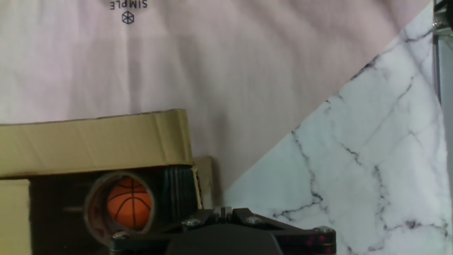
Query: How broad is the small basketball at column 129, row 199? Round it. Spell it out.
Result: Five centimetres.
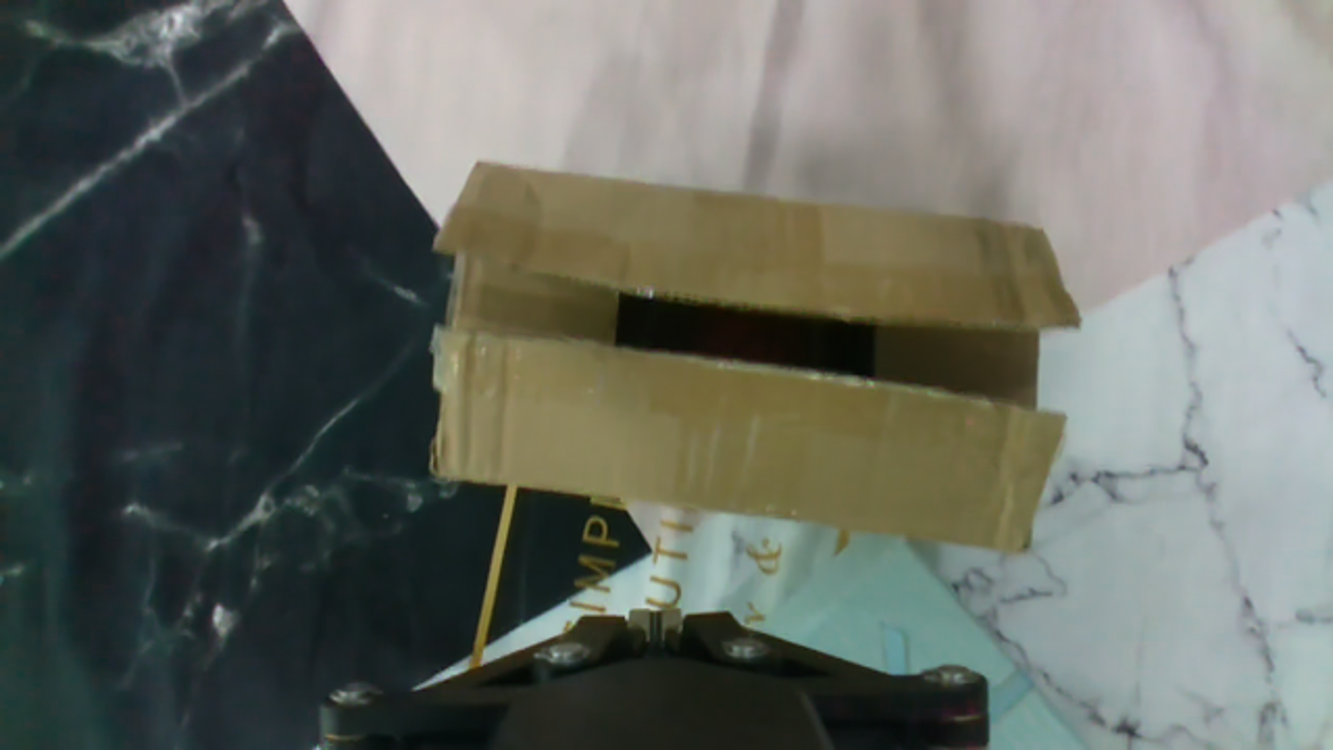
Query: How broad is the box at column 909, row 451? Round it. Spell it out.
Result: Eleven centimetres.
